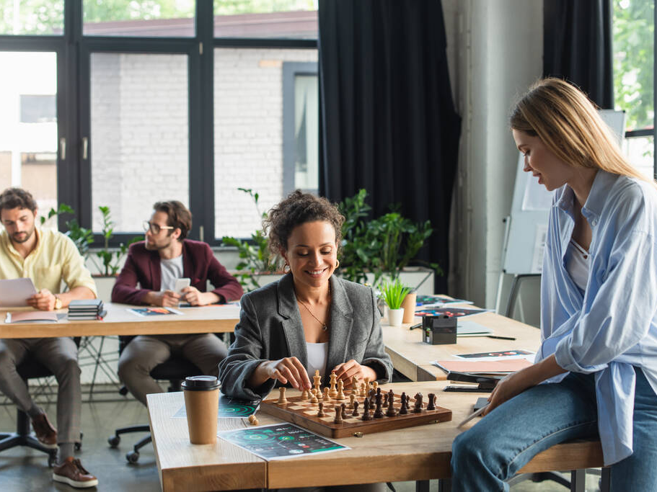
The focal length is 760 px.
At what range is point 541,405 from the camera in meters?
1.55

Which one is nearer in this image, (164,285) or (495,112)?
(164,285)

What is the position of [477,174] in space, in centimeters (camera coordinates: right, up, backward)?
(107, 51, -547)

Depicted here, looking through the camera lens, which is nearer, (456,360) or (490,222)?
(456,360)

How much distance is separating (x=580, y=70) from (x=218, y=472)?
4.16 m

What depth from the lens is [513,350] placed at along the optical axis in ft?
8.09

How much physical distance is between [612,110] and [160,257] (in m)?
2.68

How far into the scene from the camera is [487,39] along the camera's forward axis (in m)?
5.26

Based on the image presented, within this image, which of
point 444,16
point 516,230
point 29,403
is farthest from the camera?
point 444,16

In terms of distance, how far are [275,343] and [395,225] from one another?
3253 mm

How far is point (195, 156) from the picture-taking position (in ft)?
18.5

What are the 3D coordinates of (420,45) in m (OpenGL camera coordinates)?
(0.68, 1.49, -5.61)

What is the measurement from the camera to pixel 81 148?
5.52 metres

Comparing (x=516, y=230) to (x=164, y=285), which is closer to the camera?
(x=164, y=285)

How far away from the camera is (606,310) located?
152 centimetres

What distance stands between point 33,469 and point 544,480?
235 centimetres

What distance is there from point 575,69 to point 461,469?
12.8 ft

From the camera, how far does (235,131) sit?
571cm

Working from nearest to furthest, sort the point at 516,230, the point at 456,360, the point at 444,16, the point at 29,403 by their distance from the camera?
the point at 456,360
the point at 29,403
the point at 516,230
the point at 444,16

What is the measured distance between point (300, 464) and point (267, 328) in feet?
2.36

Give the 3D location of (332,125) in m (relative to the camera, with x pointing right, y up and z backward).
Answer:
(0.03, 0.87, -5.50)

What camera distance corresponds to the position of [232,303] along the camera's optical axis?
12.9 feet

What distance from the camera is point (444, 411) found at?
63.9 inches
